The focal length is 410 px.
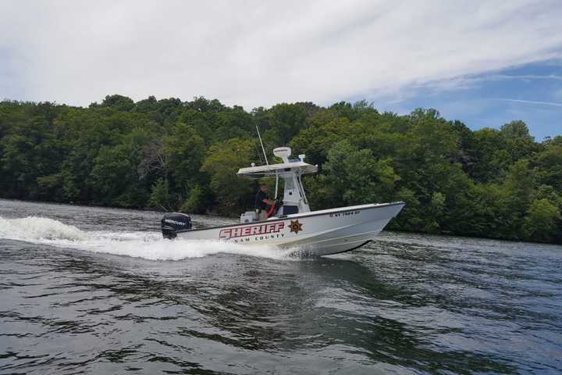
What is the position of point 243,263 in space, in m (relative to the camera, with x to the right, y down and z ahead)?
(-1.16, 2.38, 12.80)

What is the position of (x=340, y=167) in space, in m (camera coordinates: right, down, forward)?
(7.14, -2.38, 48.88)

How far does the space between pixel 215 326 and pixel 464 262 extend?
1474cm

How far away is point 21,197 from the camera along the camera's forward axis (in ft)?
209

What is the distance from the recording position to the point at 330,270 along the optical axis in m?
12.9

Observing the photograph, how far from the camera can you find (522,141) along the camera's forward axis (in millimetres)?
78438

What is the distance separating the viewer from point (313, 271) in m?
12.5

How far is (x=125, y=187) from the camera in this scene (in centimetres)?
6234

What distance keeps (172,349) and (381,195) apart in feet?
150

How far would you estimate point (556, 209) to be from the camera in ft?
153

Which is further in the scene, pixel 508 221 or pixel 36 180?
pixel 36 180

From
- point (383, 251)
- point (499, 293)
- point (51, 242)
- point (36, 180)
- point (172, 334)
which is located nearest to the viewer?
point (172, 334)

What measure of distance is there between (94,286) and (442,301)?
7913mm

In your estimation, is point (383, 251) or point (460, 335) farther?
point (383, 251)

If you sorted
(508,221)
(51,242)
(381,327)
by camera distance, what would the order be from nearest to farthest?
(381,327), (51,242), (508,221)

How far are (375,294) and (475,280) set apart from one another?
526 centimetres

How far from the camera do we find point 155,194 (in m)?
58.5

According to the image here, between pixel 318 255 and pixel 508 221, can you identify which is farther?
pixel 508 221

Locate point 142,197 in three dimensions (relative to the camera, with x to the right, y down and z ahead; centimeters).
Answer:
(-2045, 144, 6038)

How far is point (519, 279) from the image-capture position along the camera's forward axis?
14.1 metres

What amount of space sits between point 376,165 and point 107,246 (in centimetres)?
4052

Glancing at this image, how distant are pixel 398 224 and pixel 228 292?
40062mm

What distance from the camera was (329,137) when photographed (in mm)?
56875
